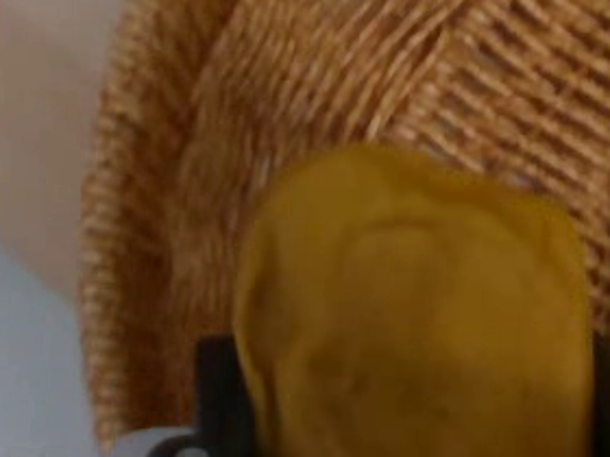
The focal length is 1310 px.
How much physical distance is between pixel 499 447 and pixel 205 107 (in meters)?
0.134

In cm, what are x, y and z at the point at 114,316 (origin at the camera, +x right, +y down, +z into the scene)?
(-3.7, 1.7, 25.7)

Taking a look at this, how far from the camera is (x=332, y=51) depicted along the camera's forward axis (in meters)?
0.281

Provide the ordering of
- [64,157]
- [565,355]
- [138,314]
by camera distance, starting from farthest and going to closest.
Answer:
[64,157] > [138,314] > [565,355]

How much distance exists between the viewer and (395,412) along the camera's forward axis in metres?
0.162

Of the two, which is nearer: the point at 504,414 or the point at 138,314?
the point at 504,414

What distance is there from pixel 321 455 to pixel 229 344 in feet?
0.095

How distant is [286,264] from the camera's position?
6.82 inches

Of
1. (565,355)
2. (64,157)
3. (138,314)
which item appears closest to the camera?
(565,355)

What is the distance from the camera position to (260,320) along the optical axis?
17.3 cm

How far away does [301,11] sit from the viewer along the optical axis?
0.281 m

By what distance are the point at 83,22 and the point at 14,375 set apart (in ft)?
0.284

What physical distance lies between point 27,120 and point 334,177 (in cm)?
15.2

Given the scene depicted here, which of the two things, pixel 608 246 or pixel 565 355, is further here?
pixel 608 246

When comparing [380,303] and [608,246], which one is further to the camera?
[608,246]

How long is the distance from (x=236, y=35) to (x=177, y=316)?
0.199 ft

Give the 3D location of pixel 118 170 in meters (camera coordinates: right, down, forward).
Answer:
(-0.037, -0.012, 0.262)

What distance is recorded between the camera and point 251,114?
0.279 meters

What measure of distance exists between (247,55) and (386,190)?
110 millimetres

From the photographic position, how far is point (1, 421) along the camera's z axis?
0.307m

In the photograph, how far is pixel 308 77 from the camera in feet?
0.923

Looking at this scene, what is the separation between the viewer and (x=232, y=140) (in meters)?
0.278

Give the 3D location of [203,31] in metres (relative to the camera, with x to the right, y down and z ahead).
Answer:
(-0.021, -0.041, 0.275)
